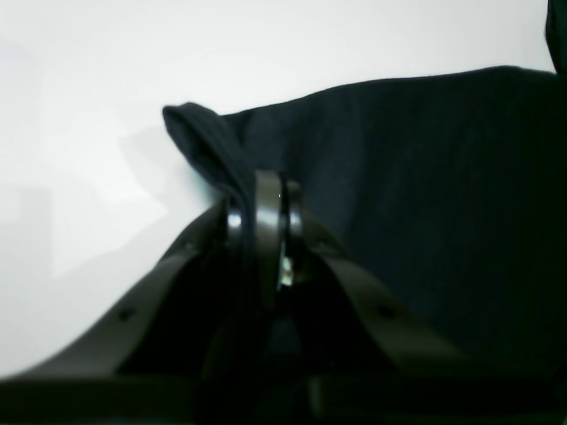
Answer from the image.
Prompt: Is pixel (279, 259) farther from the camera than pixel (409, 356)? True or false?
Response: True

Prompt: Give the depth of pixel (61, 372) relative to the camera.
Response: Roughly 4.8 centimeters

Prompt: Give the depth of pixel (147, 332) relative to the camera.
Response: Roughly 5.8 centimeters

Prompt: What's the depth of pixel (103, 352) in this frame?
Response: Roughly 5.2 centimeters

Prompt: What's the camera's distance to pixel (399, 337)?
Response: Roughly 6.1 centimeters

